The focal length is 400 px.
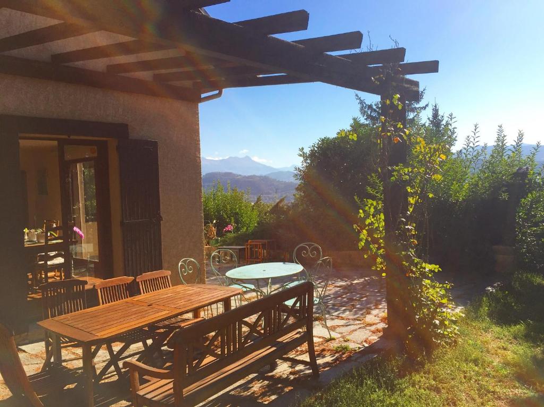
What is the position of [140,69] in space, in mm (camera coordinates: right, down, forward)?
(-1732, -1760, 5275)

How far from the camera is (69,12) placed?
229 centimetres

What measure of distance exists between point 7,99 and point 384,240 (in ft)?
13.8

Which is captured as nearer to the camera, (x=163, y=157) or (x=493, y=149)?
(x=163, y=157)

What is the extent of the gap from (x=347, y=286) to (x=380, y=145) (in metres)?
3.32

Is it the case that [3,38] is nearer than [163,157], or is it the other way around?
[3,38]

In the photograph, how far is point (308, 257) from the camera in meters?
8.63

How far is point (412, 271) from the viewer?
3.75 metres

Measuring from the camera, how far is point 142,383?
3249 mm

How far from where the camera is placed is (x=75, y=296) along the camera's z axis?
11.4 ft

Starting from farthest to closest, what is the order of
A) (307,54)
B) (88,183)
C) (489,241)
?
(489,241)
(88,183)
(307,54)

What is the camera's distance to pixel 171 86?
19.8 ft

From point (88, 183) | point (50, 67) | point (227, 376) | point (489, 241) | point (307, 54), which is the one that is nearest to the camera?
point (227, 376)

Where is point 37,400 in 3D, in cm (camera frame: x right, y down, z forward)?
(-133, 112, 228)

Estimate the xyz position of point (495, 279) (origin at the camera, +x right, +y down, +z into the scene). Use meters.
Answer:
(3.75, 1.27, 6.73)

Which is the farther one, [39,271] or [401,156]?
[39,271]

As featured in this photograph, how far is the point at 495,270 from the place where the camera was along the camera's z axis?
715cm

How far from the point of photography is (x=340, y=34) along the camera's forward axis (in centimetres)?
347

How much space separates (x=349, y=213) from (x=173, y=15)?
708 centimetres

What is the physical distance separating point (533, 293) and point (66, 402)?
222 inches

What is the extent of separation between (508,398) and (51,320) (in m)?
3.37

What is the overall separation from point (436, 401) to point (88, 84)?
4.97m

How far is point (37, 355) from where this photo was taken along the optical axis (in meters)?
3.92
